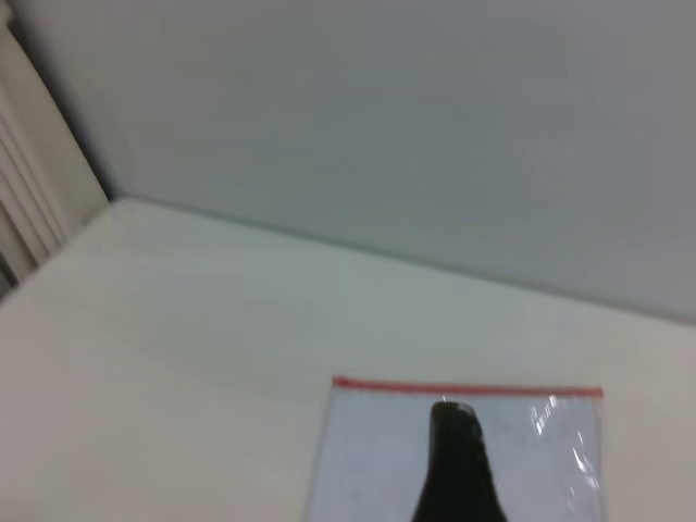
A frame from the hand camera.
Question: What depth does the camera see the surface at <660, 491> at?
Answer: The camera is 68.8 cm from the surface at <660, 491>.

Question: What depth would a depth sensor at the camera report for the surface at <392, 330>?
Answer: The depth is 88.5 cm.

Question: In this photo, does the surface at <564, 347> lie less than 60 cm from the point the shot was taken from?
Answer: no

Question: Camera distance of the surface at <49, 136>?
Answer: Roughly 106.8 cm from the viewpoint.

